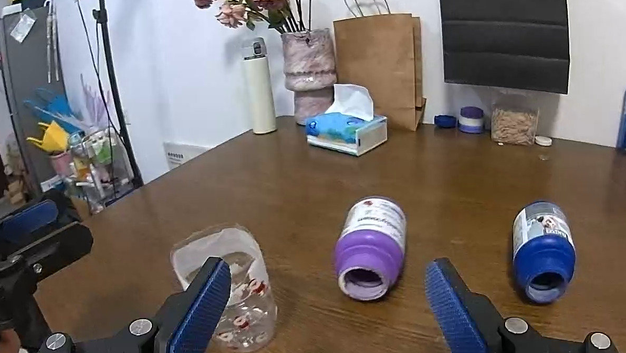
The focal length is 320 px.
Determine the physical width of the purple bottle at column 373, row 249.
Maybe 0.064 m.
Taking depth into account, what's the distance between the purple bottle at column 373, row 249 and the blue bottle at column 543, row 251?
The distance is about 0.152 m.
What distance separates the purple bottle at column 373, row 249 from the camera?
About 0.264 m.
